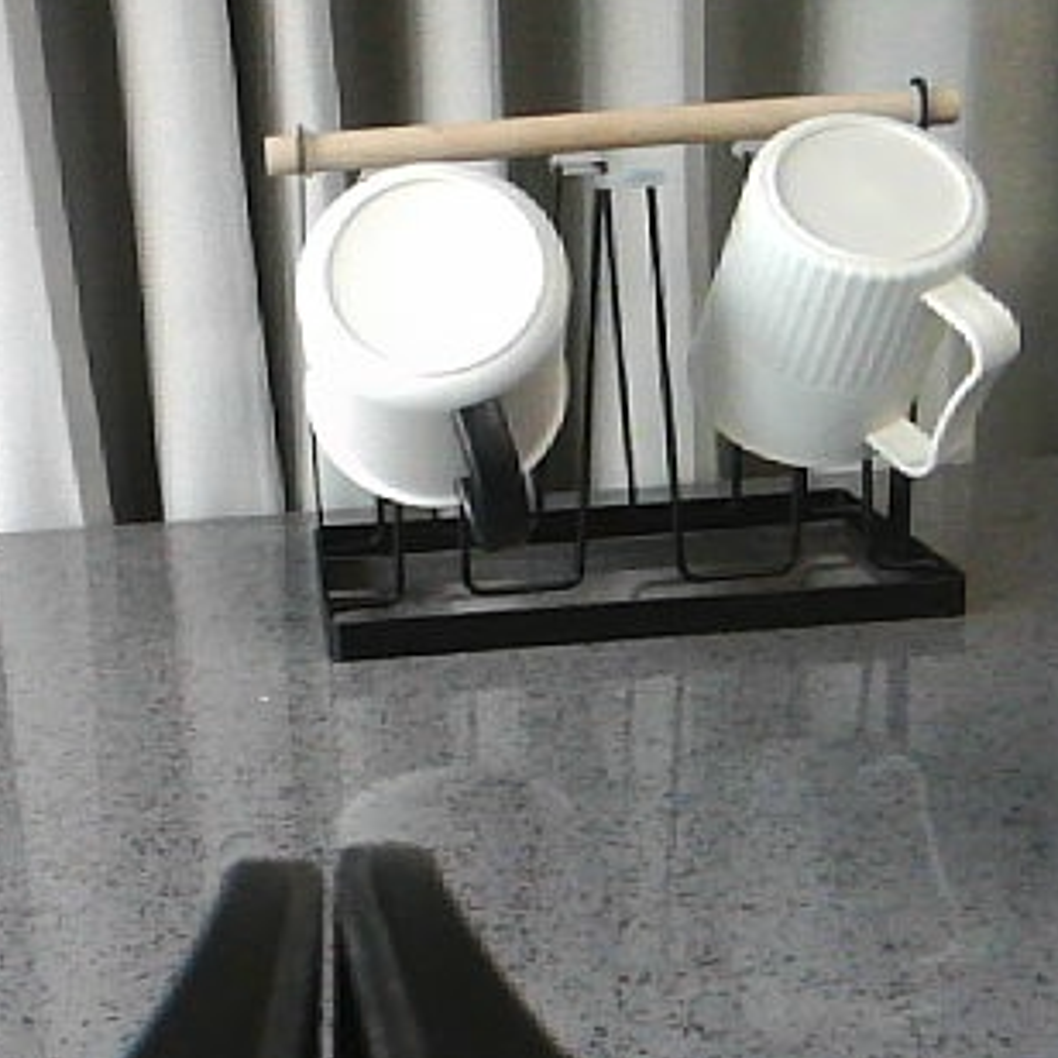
Planning a pinch grasp on the cup at column 860, row 218: how wide is it?
A) 0.10 m B) 0.05 m
A
